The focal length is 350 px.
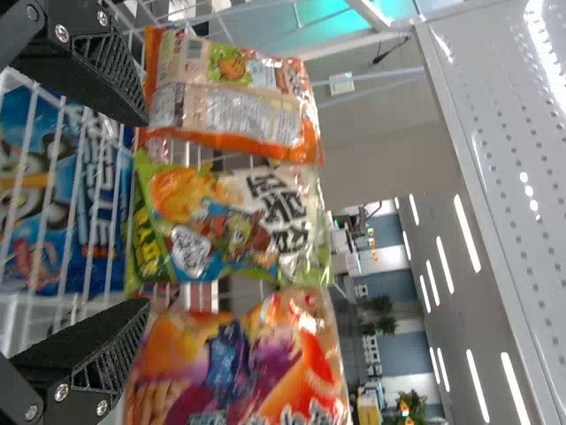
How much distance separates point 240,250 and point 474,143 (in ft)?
0.923

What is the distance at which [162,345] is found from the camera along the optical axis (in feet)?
0.988

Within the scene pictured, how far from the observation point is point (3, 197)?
0.363 metres

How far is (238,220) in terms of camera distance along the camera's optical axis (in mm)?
356

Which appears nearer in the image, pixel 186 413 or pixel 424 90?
pixel 186 413

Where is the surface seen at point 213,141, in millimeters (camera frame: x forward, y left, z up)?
(395, 83, 79)

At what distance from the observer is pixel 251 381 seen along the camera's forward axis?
0.295m

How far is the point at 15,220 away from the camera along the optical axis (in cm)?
35.9

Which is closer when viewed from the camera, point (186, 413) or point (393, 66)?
point (186, 413)

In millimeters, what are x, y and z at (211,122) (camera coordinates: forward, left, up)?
(391, 84, 99)

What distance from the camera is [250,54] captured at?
1.424 feet

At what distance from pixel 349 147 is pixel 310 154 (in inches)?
50.26

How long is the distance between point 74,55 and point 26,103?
37.1cm

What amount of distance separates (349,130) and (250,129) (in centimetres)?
132.3

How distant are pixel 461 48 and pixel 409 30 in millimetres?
76

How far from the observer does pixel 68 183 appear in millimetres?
378

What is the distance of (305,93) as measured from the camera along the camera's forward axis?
17.94 inches

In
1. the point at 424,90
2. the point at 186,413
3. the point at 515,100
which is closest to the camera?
the point at 186,413

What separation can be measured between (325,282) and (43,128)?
0.357 m

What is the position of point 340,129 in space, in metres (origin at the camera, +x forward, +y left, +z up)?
(1.666, -0.254, 0.386)

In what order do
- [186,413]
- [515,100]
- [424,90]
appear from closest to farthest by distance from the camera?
[186,413], [515,100], [424,90]

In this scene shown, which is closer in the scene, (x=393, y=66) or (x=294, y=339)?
(x=294, y=339)

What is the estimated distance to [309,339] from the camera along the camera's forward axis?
0.329 metres
